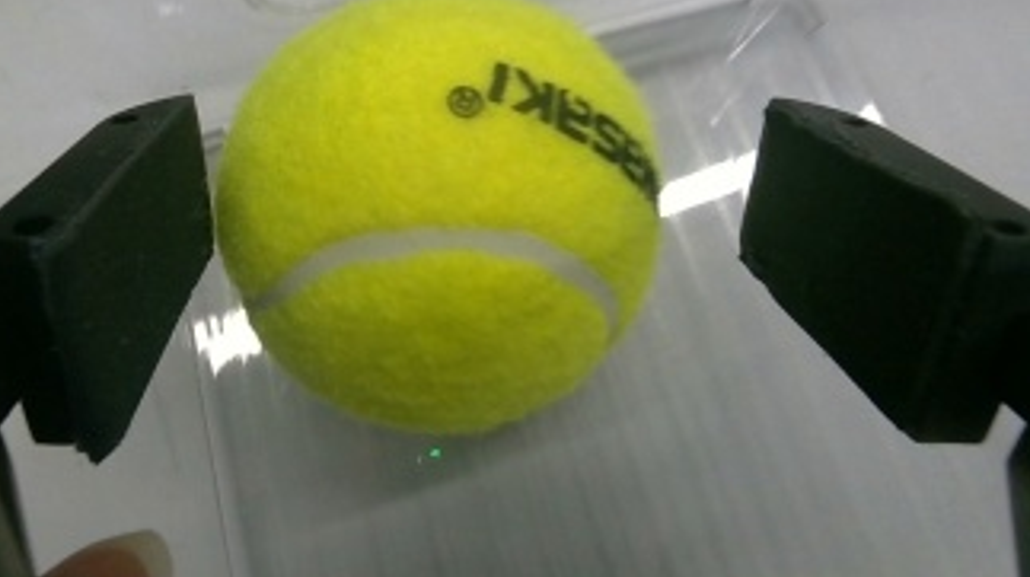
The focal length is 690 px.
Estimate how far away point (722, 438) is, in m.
0.13
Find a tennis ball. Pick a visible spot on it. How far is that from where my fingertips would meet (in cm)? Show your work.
Where the fingertips would meet: at (464, 168), depth ≈ 10.8 cm
Tennis ball: at (438, 211), depth ≈ 7.9 cm
Ahead = object depth - fingertip depth = 7.9 - 10.8 = -2.9 cm
Right of the fingertips ≈ -0.4 cm
Down from the fingertips ≈ 0.6 cm
Straight-line distance = √(ahead² + right² + down²) = √((-2.9)² + (-0.4)² + 0.6²) = 3.0 cm
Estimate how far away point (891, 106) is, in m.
0.15
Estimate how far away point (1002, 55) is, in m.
0.15
